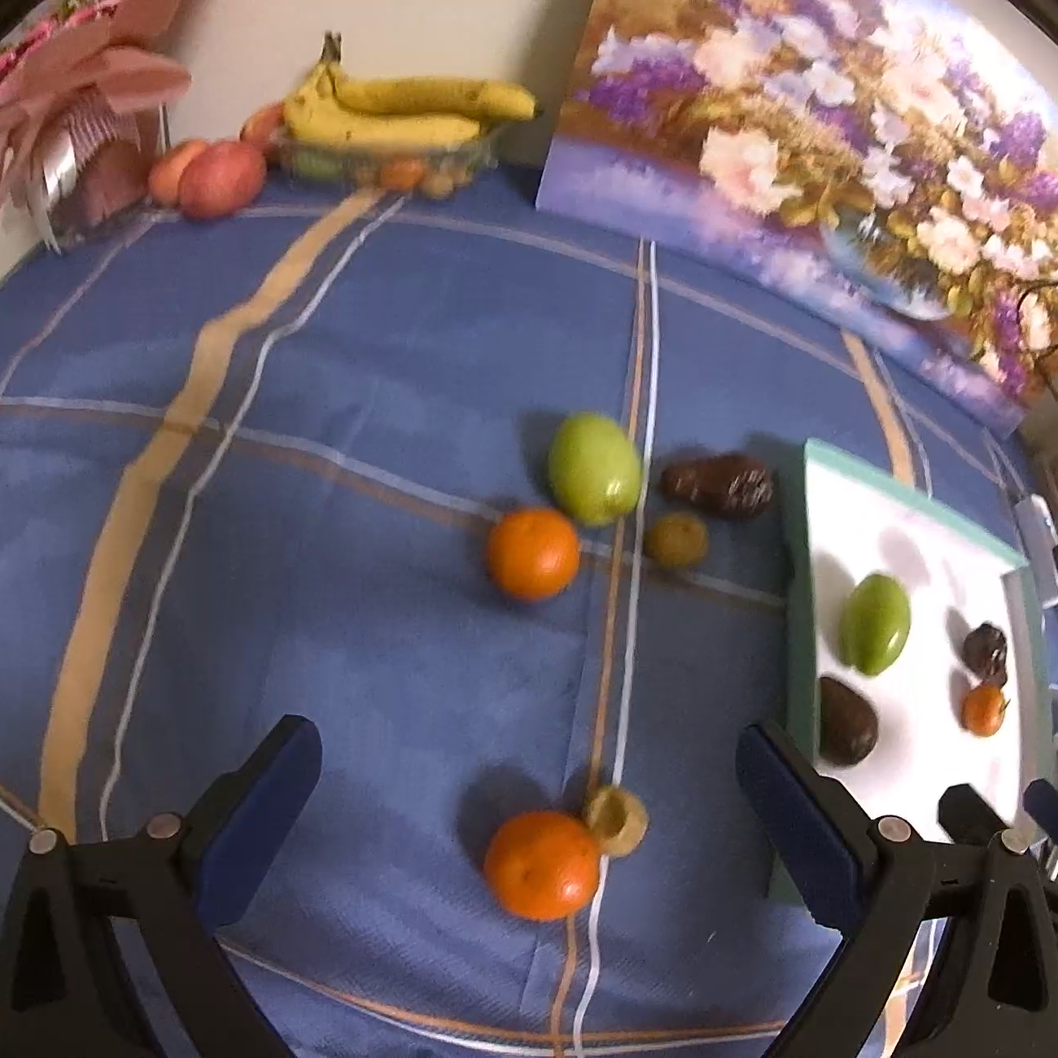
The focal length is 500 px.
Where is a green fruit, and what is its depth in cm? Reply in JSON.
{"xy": [595, 468], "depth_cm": 19.2}
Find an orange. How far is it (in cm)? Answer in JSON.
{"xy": [540, 861], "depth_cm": 13.5}
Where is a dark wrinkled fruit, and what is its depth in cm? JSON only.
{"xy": [848, 721], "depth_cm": 17.3}
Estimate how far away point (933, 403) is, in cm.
34.6
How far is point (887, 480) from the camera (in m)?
0.237
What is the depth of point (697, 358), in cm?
27.2
